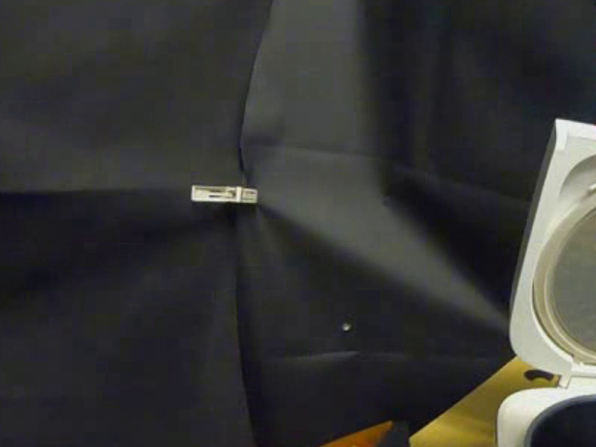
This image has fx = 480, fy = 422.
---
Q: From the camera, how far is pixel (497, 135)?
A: 56.7 cm
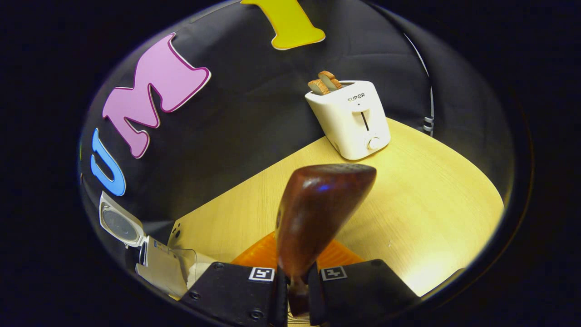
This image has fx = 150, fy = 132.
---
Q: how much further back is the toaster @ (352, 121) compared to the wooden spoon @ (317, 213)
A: 16.7 cm
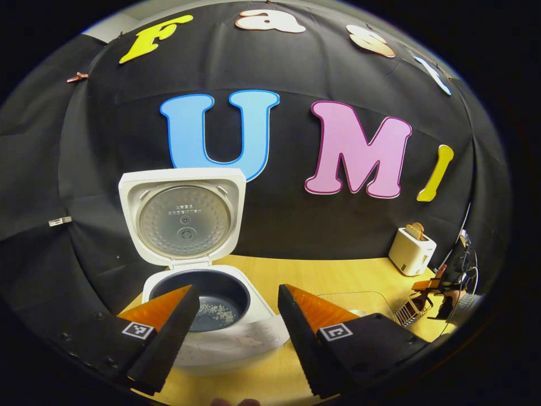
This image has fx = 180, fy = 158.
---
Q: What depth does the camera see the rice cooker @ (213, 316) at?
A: 33.2 cm
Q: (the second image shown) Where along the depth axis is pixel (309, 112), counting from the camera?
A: 38.1 cm
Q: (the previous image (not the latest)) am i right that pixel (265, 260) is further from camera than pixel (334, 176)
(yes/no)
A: yes
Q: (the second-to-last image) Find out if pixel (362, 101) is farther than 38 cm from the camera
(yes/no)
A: no
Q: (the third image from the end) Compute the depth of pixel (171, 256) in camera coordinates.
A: 66.3 cm
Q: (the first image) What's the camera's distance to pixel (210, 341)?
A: 72.1 cm
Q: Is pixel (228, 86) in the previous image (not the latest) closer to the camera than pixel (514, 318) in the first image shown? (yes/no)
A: yes
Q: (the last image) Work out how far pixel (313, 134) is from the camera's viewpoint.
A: 44.2 cm
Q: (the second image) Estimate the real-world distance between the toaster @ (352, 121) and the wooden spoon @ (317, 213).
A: 21.9 cm
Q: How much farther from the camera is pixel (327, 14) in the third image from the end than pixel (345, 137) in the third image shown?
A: 22.4 cm
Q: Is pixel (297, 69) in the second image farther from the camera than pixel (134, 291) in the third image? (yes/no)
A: no
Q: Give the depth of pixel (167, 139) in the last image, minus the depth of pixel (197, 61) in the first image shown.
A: -18.0 cm
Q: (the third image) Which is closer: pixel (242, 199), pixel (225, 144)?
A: pixel (242, 199)
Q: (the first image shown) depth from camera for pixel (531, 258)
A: 31.2 cm
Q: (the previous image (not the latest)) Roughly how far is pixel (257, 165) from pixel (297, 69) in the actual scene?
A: 34.2 cm
